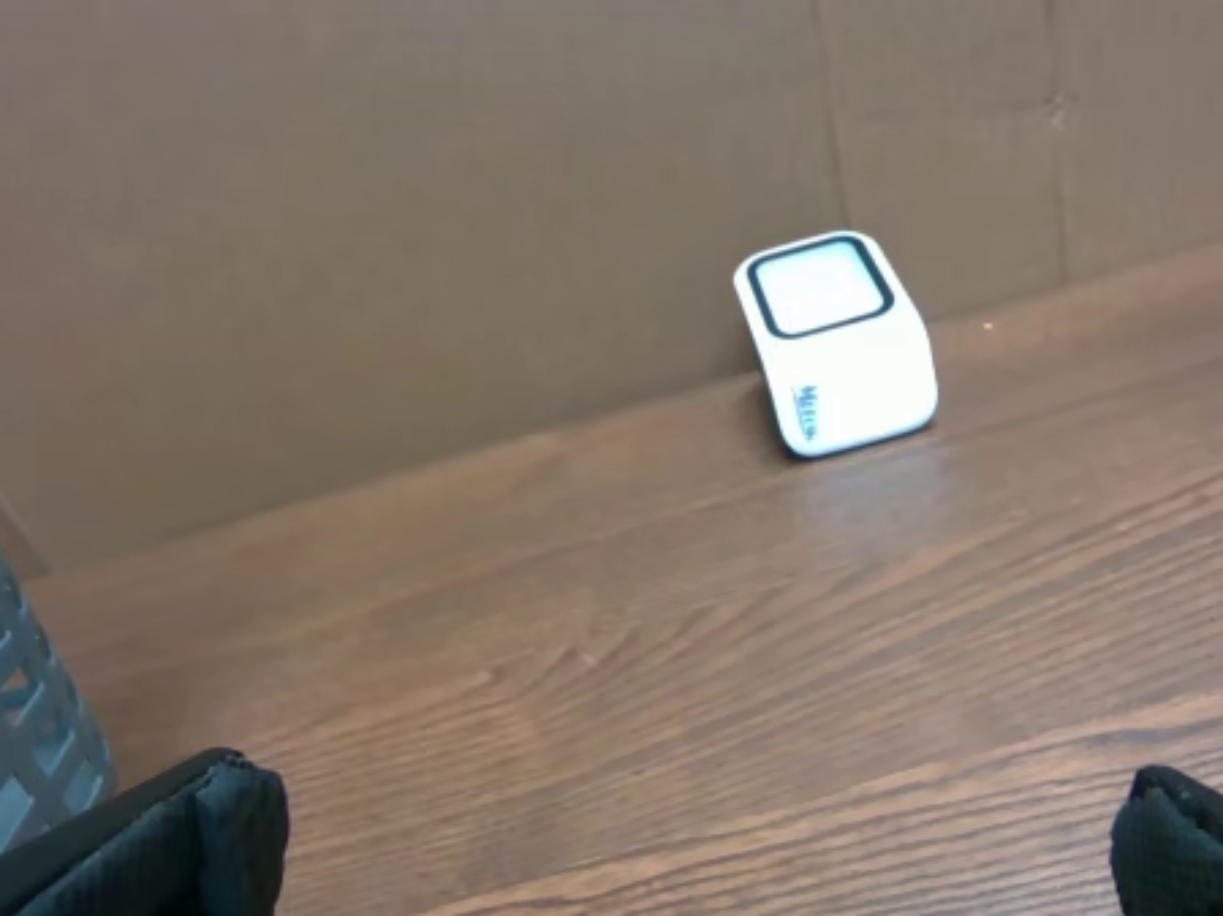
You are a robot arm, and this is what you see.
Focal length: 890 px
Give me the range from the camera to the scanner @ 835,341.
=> Looks like 18.8 inches.
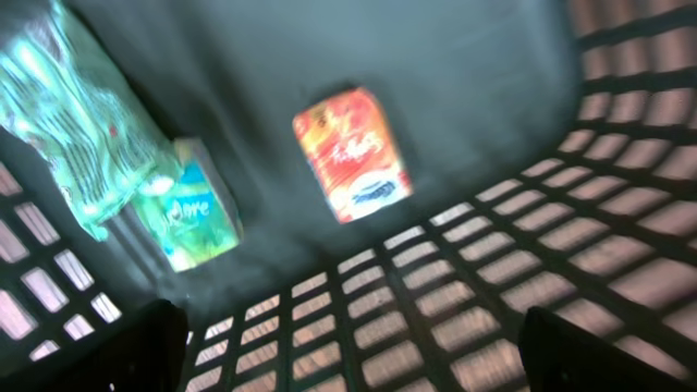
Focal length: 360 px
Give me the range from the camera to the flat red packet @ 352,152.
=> Looks like 8.6 inches.
